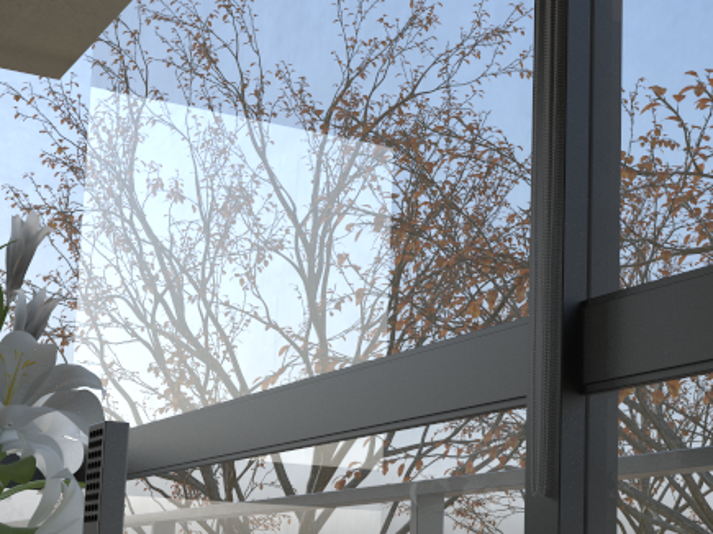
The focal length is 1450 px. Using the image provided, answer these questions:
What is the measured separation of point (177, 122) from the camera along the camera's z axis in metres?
4.74

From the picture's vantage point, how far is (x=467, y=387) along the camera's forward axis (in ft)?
5.23

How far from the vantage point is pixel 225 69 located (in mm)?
4526

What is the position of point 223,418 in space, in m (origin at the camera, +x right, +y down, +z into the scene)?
(-0.20, 0.23, 2.25)

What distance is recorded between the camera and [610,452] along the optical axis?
4433 millimetres

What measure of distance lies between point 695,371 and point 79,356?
410 cm

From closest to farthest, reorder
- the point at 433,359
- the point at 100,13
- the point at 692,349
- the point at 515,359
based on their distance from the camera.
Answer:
the point at 692,349 < the point at 515,359 < the point at 433,359 < the point at 100,13

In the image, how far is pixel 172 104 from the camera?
482 cm

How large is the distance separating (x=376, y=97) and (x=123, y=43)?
1700 millimetres

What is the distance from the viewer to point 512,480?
16.1ft

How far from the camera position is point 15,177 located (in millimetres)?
5812

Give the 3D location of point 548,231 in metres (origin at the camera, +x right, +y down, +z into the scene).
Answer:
(0.19, -0.04, 1.46)

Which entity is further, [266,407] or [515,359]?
[266,407]

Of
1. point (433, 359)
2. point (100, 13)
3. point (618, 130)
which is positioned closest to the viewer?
point (433, 359)

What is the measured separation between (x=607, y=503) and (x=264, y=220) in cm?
140

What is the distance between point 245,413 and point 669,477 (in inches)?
414

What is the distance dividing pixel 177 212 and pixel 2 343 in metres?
2.84

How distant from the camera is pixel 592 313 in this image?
1.40 metres

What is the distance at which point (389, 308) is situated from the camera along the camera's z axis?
19.2m

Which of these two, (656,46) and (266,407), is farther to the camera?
(656,46)

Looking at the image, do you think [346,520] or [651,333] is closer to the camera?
[651,333]

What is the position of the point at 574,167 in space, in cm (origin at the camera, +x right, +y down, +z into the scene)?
(22, -10, 145)

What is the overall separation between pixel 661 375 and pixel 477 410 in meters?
0.32
